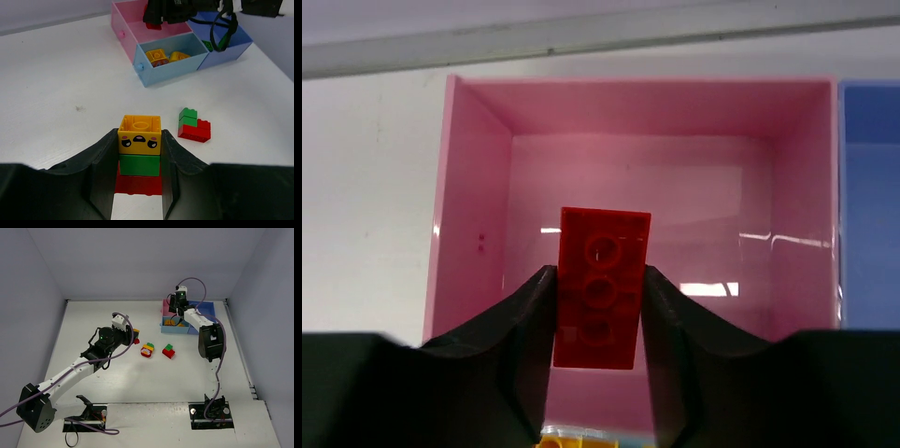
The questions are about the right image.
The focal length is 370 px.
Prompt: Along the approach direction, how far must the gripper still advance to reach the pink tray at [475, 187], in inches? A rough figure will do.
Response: Roughly 2 in.

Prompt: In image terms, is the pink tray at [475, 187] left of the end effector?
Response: Yes.

